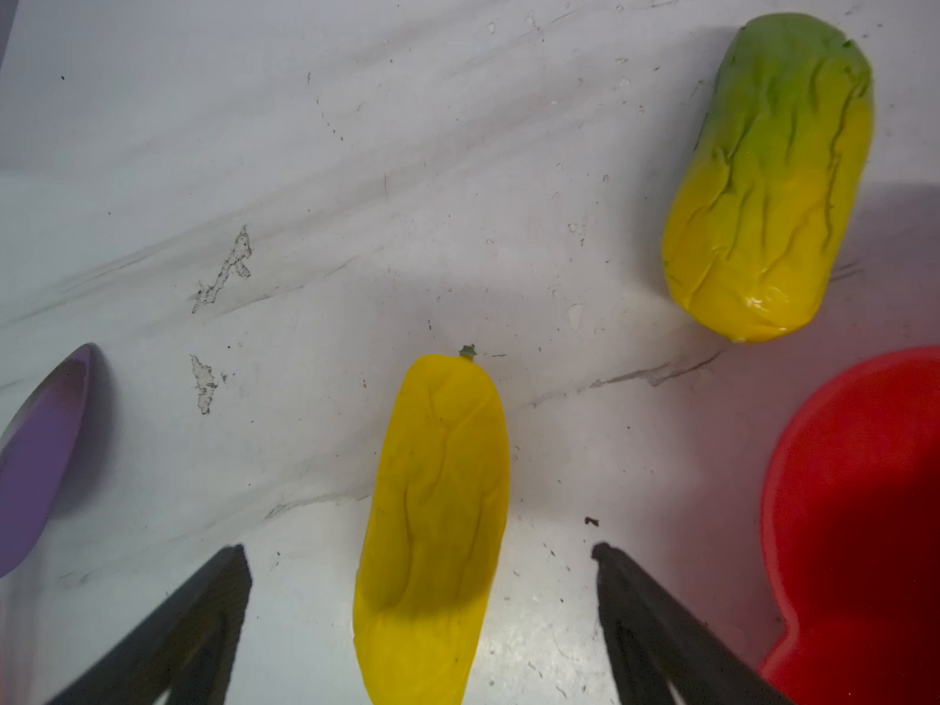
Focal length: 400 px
Q1. If you push the red fruit bowl located at <882, 478> toward the centre of the photo, on which side of it are you, right or left?
A1. Right.

Q2. Pulling the red fruit bowl located at <882, 478> toward the side edge of the photo it's farthest from: left or right?
A2. Left.

